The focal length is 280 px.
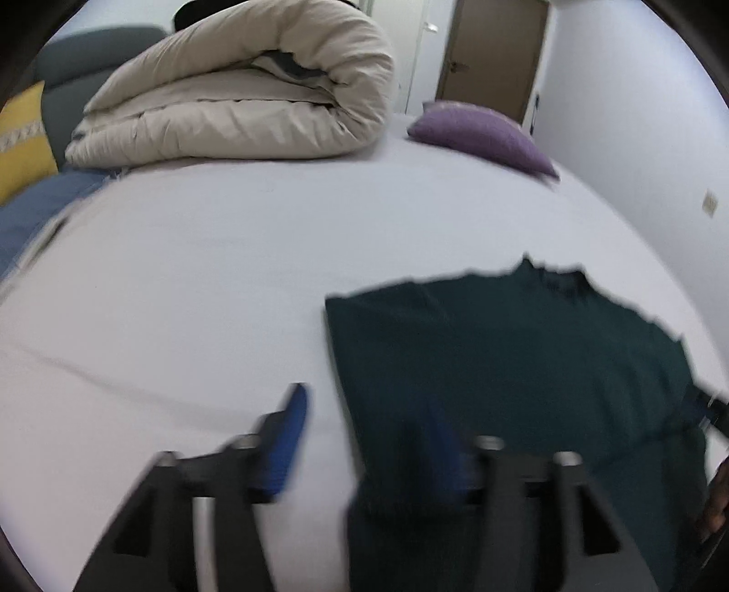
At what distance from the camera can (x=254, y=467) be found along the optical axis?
2.67 inches

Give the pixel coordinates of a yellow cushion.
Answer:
(23, 136)

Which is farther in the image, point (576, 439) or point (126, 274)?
point (126, 274)

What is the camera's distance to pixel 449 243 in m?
0.29

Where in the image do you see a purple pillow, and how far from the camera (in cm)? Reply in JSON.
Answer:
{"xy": [478, 132], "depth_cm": 54.4}

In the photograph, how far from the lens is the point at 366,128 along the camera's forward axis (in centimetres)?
37.4

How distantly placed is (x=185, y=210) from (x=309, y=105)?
0.28m

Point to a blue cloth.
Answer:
(41, 205)

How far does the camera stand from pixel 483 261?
0.28 m

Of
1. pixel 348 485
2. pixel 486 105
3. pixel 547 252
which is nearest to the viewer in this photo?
pixel 348 485

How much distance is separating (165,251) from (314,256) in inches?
6.50

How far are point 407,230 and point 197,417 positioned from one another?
0.872 ft

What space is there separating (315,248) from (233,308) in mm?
98

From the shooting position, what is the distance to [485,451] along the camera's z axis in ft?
0.25

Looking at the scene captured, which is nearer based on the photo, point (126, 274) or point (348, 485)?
point (348, 485)

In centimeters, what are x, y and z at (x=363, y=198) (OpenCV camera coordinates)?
(-0.2, -15.0, 33.7)

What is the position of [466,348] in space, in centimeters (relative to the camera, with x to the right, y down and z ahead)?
(7.0, 2.3, 18.5)

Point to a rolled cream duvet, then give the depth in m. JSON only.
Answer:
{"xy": [246, 95], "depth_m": 0.359}

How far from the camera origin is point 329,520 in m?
0.11

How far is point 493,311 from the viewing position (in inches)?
8.44

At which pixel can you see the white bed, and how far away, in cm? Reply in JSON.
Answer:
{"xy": [205, 282], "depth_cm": 21.1}

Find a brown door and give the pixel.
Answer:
(492, 59)

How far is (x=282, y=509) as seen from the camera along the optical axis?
0.375 ft
